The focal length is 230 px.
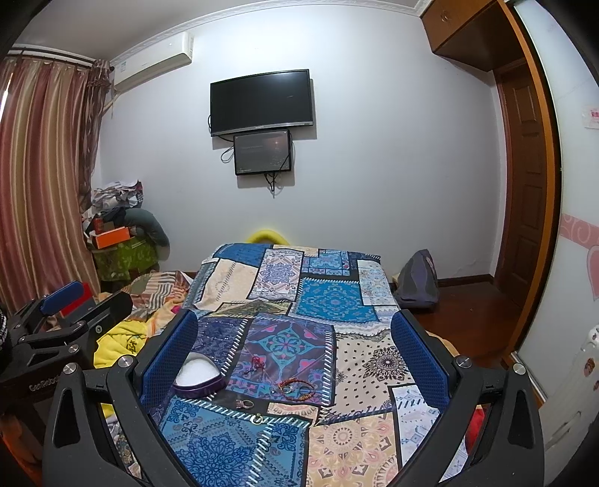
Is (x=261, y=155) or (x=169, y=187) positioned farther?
(x=169, y=187)

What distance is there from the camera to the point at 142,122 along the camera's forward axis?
1502 mm

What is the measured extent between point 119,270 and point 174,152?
3.353 feet

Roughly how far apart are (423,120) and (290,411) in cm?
187.1

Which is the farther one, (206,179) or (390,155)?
(206,179)

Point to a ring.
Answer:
[245,404]

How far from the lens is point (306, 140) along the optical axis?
58.29 inches

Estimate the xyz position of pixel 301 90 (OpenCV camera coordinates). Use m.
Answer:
(0.063, -1.074, 1.314)

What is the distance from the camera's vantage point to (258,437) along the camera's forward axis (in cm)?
25.4

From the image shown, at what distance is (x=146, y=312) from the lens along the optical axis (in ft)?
2.890

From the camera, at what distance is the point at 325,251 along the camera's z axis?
1.033 m

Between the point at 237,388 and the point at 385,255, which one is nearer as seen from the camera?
the point at 237,388

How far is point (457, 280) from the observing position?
1677 mm

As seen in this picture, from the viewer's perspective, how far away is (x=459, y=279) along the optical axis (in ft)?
5.501

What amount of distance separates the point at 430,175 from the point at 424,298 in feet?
2.973

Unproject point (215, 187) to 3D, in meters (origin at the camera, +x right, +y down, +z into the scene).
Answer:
(-0.578, -0.455, 1.634)

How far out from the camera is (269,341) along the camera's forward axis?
1.533 feet

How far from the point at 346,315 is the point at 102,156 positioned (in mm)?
2534
